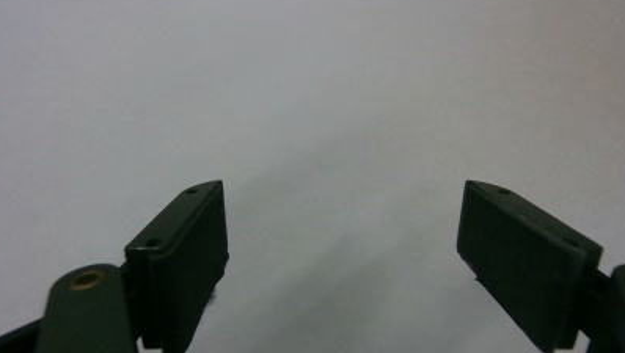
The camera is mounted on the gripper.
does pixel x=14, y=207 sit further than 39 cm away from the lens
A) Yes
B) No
B

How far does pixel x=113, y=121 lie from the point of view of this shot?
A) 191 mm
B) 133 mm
A

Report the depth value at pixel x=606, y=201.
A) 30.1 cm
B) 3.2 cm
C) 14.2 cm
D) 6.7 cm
C

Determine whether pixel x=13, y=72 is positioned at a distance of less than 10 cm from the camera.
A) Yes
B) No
B

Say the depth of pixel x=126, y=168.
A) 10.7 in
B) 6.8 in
B

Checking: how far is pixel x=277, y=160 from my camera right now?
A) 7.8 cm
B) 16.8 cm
B

